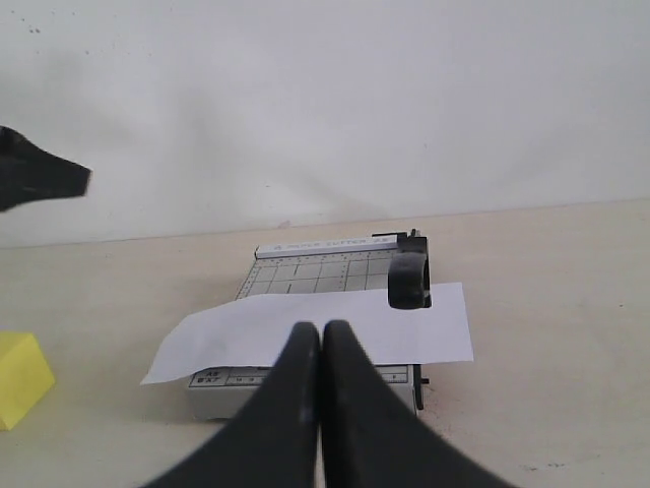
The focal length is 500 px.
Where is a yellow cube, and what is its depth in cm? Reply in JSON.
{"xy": [25, 373], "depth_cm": 45.6}
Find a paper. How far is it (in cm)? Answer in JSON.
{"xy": [242, 332], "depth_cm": 44.2}
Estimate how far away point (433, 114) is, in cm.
62.0
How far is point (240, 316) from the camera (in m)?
0.46
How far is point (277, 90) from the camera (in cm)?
64.4
